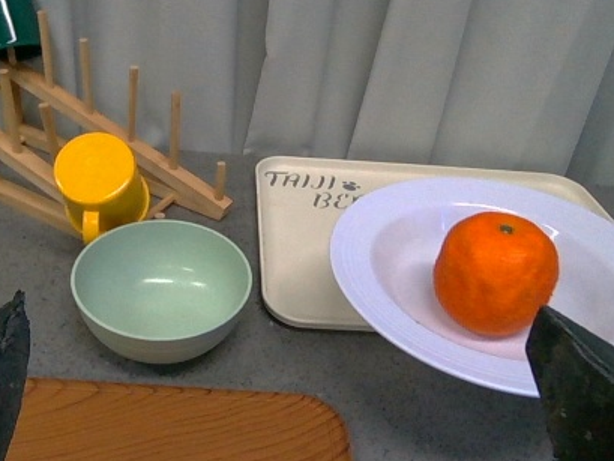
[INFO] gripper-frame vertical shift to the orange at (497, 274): 6.4 inches down.
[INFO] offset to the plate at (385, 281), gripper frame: 4.3 inches to the right / 7.4 inches down / 10.5 inches forward.
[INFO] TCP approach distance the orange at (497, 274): 9.5 inches.
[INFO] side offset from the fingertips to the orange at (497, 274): 6.8 inches to the right.
